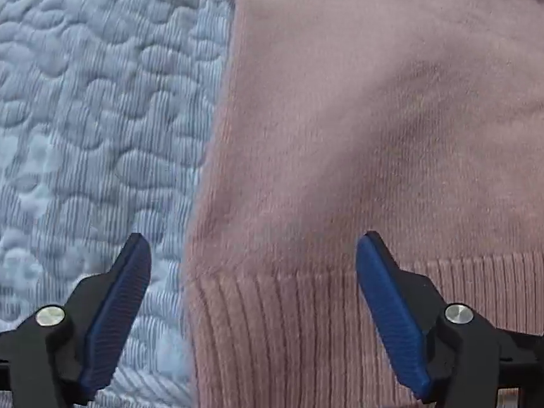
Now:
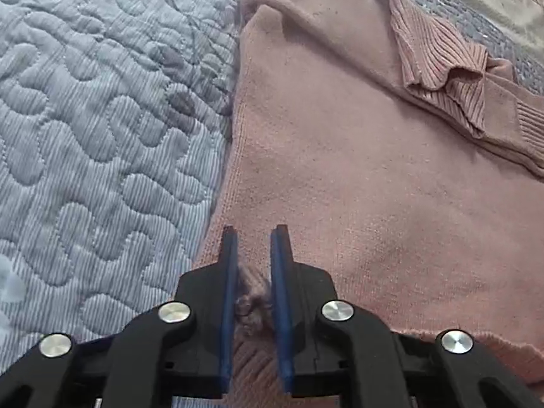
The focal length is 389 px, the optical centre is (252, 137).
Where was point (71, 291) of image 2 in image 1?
[104, 152]
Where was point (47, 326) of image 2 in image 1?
[83, 187]
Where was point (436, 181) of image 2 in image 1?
[465, 11]
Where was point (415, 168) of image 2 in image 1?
[436, 1]
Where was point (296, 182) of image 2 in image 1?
[305, 21]
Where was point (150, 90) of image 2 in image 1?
out of view
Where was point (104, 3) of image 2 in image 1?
out of view
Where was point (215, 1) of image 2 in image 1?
out of view
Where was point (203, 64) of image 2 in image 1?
out of view
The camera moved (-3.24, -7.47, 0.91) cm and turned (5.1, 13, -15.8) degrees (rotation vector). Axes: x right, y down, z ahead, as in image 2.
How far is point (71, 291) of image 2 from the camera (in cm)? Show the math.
Match in image 1: (104, 152)
Lens distortion: too large to triangulate
Estimated depth: about 15.6 cm
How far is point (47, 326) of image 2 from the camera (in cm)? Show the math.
Match in image 1: (83, 187)
Lens distortion: too large to triangulate
Estimated depth: about 14.3 cm
